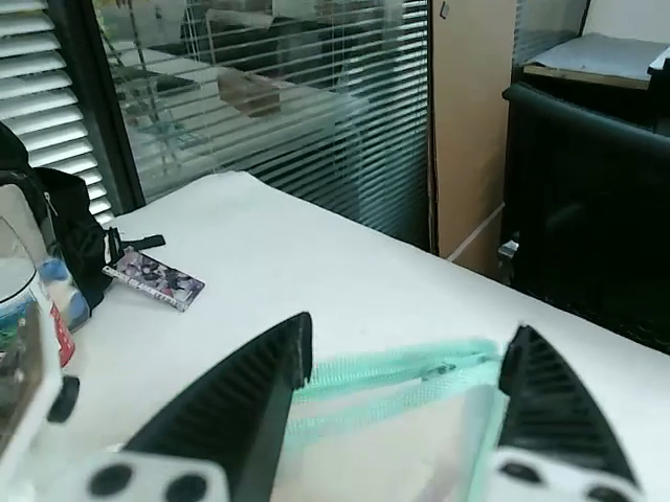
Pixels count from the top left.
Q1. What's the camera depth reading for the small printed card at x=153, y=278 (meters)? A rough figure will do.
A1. 0.54 m

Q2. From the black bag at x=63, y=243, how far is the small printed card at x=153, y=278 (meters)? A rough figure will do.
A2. 0.10 m

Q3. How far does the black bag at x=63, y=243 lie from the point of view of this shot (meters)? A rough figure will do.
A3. 0.47 m

